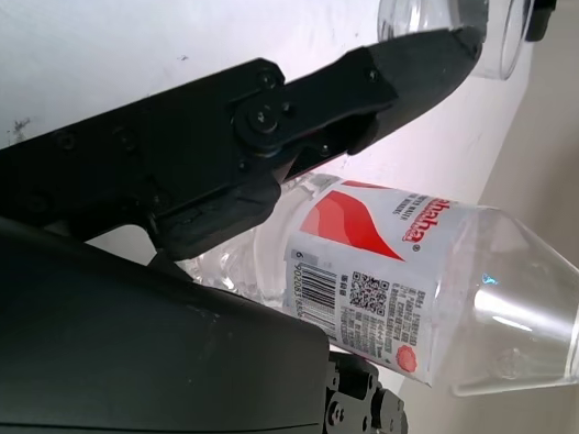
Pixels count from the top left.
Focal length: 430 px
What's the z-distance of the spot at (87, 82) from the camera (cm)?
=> It's roughly 14.1 cm from the lens.
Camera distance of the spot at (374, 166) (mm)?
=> Around 348 mm.
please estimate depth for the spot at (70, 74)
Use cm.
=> Roughly 13.6 cm.
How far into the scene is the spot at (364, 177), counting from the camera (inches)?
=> Close to 13.4 in.
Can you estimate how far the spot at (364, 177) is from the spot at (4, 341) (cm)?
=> 31.0 cm or so.
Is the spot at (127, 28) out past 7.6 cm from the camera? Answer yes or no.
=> Yes.
